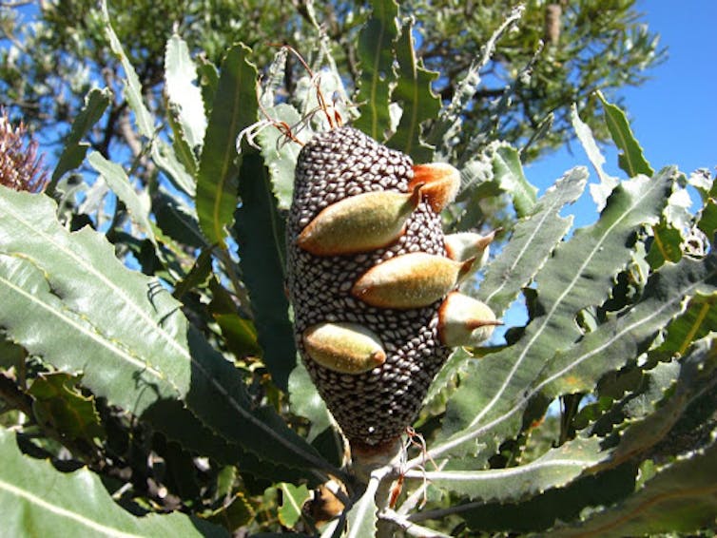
Does the seed pod at (x=359, y=222) surpass 30 mm in width?
A) No
B) Yes
A
Does the banksia cone at (x=370, y=280) surpass 30 mm in width?
A) No
B) Yes
B
How long do you think the banksia cone at (x=370, y=280) is?
A) 129 mm
B) 193 mm
C) 87 mm
D) 58 mm
C
how long is the thing, the seed pod at (x=359, y=222)
A) 34 mm
B) 15 mm
C) 23 mm
D) 10 mm
A
Which of the seed pod at (x=359, y=222) or the serrated leaf at (x=554, y=317) is the shorter distance from the camera?
A) the seed pod
B) the serrated leaf
A
What is the depth value of the banksia cone at (x=370, y=280)?
A) 304 mm
B) 508 mm
A
